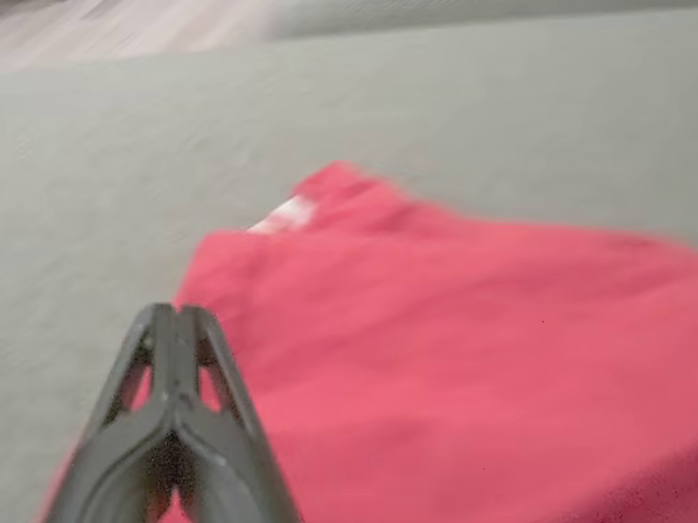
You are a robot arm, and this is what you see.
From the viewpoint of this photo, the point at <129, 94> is 15 inches away.
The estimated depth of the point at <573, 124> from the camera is 11 inches.
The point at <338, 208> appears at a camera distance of 8 inches.
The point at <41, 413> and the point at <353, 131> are 7 inches apart.
